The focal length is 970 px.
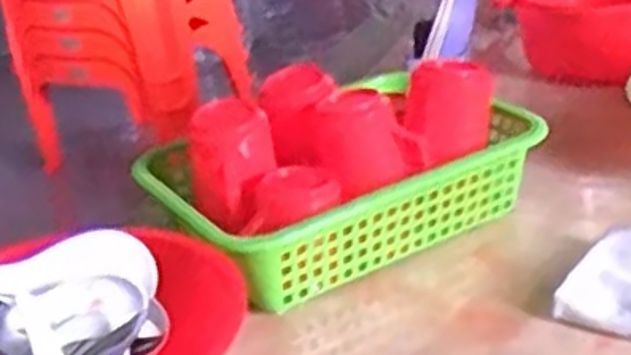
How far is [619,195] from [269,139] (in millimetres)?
309

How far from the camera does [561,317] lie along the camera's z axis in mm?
665

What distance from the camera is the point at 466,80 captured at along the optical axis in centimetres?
78.5

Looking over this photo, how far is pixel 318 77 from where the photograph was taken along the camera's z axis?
79.7 cm

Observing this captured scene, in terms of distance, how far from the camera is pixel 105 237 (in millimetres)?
667

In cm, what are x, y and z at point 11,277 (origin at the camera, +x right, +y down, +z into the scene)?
(-20.8, 6.8, 66.6)

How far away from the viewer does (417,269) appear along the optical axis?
76.9cm

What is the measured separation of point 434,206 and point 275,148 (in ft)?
0.435

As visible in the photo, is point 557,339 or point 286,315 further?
point 286,315

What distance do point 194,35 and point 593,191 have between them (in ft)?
4.796

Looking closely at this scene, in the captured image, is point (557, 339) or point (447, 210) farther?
point (447, 210)

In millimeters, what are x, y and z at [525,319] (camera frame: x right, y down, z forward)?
(147, 99, 685)

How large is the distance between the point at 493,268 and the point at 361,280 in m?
0.102

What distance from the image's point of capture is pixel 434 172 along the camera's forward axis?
2.424 feet

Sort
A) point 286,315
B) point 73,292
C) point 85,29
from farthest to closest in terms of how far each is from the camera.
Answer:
point 85,29 → point 286,315 → point 73,292

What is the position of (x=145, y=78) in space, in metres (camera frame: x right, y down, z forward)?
(-0.383, -0.222, 2.177)

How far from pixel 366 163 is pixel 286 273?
0.342ft

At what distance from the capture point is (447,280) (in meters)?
0.752

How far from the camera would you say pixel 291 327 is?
0.723m

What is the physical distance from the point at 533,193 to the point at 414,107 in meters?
0.150

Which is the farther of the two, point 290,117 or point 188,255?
point 290,117

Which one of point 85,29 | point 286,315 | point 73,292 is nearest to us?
point 73,292

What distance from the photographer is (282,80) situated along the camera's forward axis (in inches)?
31.41
